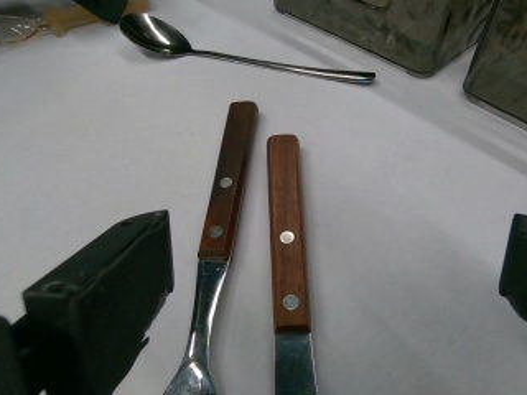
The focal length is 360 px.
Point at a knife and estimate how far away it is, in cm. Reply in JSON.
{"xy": [295, 377], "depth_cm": 11.6}
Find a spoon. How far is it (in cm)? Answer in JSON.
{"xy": [145, 28], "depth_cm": 24.9}
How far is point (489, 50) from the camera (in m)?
0.181
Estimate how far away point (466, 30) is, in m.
0.218
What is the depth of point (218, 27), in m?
0.279
